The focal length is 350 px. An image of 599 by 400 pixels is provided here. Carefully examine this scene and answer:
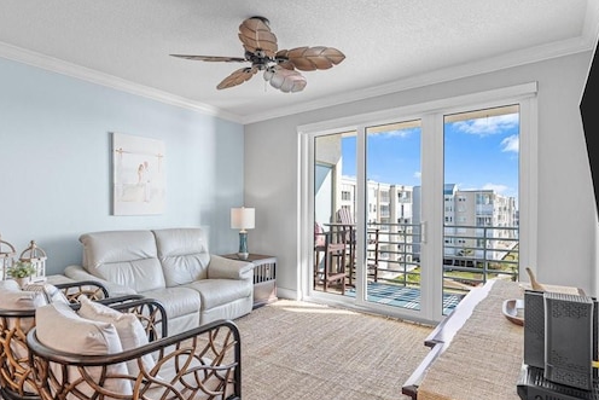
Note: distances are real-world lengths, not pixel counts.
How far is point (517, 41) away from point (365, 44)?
1.24m

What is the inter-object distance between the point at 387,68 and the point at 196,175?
8.77ft

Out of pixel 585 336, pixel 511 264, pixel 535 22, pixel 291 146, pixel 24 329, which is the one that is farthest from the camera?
pixel 291 146

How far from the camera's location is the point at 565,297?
37.3 inches

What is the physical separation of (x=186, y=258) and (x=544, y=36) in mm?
3969

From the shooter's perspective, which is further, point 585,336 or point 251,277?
point 251,277

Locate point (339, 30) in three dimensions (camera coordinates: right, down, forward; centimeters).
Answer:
(31, -129, 268)

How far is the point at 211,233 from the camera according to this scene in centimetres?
475

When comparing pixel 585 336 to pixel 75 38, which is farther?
pixel 75 38

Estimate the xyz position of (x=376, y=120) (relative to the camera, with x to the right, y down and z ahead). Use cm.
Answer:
(88, -91, 401)

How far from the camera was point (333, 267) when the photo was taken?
15.2 ft

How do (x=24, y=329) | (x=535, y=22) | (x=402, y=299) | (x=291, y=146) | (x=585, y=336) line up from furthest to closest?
(x=291, y=146)
(x=402, y=299)
(x=535, y=22)
(x=24, y=329)
(x=585, y=336)

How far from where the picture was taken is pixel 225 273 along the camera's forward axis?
3932 millimetres

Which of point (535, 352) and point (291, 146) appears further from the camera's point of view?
point (291, 146)

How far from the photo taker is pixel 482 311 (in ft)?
5.58

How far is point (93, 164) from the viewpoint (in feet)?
11.7

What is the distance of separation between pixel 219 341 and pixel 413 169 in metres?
2.64

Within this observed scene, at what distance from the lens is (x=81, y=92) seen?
11.4 feet

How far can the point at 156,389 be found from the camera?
1.42 m

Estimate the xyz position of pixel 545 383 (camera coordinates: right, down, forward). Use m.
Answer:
(0.66, 0.50, 0.92)

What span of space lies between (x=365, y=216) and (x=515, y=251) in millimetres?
1546

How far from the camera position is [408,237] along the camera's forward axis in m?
3.92

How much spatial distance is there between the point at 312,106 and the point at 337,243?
5.95 ft
